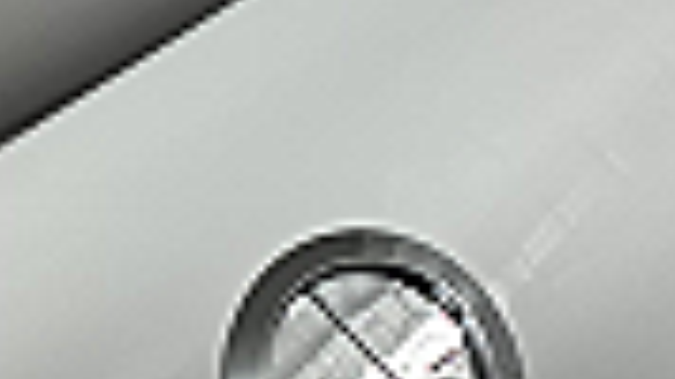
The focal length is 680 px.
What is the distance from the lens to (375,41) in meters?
0.295

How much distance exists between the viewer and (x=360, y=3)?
0.987 ft

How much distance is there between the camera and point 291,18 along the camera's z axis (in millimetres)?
288

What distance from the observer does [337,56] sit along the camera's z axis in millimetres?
287

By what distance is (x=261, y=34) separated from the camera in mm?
286

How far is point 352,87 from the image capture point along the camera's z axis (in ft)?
0.941
